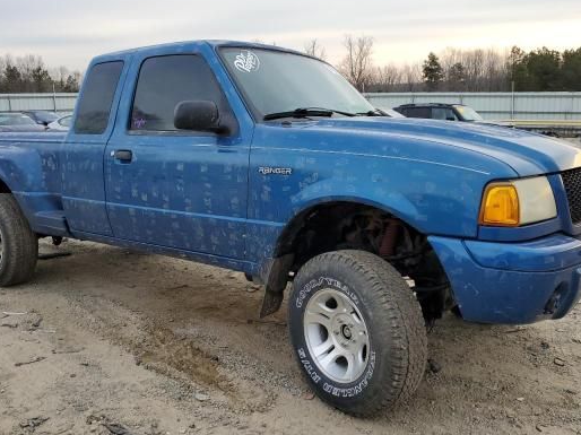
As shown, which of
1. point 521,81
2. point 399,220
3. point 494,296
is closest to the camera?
point 494,296

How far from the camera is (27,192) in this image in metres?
5.12

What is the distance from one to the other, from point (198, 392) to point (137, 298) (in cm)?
197

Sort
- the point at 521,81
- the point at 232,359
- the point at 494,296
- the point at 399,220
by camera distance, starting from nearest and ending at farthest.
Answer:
1. the point at 494,296
2. the point at 399,220
3. the point at 232,359
4. the point at 521,81

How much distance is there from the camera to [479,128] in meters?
3.52

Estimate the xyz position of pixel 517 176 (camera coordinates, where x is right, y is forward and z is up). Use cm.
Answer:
(105, 275, 19)

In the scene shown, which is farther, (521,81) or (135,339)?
(521,81)

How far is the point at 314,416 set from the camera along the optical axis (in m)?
3.17

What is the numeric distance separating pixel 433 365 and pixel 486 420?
65 centimetres

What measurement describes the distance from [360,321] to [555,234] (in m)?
1.06

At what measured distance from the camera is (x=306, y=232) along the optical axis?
11.8ft

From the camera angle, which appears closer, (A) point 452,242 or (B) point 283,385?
(A) point 452,242

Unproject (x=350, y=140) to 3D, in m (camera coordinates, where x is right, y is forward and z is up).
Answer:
(0.32, 3.16, 0.41)

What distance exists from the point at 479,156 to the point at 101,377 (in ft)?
8.43

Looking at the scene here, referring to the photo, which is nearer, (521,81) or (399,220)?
(399,220)

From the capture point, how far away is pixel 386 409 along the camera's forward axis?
119 inches

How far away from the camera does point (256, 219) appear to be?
3.52 meters

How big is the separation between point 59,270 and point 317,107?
3633 mm

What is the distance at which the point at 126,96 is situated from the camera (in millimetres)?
4391

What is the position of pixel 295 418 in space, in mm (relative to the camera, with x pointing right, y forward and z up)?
(27, 3148, -1076)

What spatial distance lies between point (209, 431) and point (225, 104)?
76.4 inches

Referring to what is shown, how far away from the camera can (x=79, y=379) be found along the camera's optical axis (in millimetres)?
3607

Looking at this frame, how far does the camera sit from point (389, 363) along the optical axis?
2899 mm
